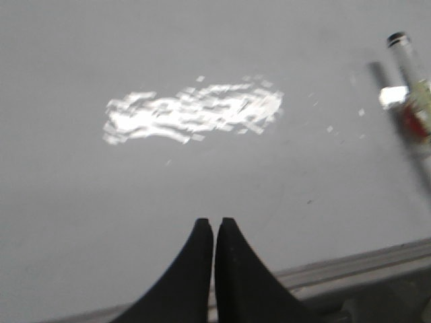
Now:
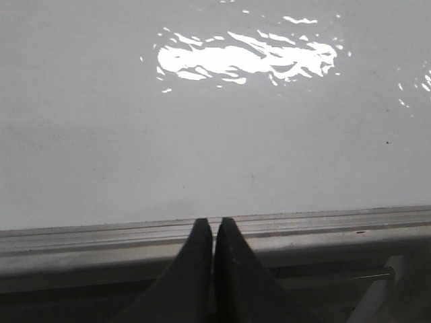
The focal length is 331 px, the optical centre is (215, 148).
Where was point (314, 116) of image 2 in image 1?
[243, 186]
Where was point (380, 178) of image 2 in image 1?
[308, 235]
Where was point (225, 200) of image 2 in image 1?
hidden
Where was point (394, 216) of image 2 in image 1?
[326, 269]
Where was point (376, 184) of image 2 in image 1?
[306, 242]
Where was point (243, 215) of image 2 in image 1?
hidden
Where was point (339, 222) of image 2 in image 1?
hidden
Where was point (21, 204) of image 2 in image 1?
out of view
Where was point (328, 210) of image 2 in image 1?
hidden
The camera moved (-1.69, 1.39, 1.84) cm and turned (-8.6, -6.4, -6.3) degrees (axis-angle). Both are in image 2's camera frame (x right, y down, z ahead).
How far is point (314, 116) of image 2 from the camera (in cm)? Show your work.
Match in image 1: (243, 186)
Lens distortion: small
Without the rotation = (243, 186) rotated by (8.6, 6.4, 6.3) degrees = (279, 141)
Shift in x = 279 - 314 = -35 px
Pixels from centre = 279 - 215 = 64 px
Depth = (focal length × move right - pixels from centre × move ahead) / shift = (331 × (-1.69) - 64 × 1.84) / (-35) = (-559.39 - 117.76) / (-35) = -677.15 / (-35) = 19.3 cm
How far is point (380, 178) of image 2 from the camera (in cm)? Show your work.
Match in image 1: (308, 235)
Lens distortion: small
Without the rotation = (308, 235) rotated by (8.6, 6.4, 6.3) degrees = (338, 197)
Shift in x = 338 - 380 = -42 px
Pixels from centre = 338 - 215 = 123 px
Depth = (focal length × move right - pixels from centre × move ahead) / shift = (331 × (-1.69) - 123 × 1.84) / (-42) = (-559.39 - 226.32) / (-42) = -785.71 / (-42) = 18.7 cm
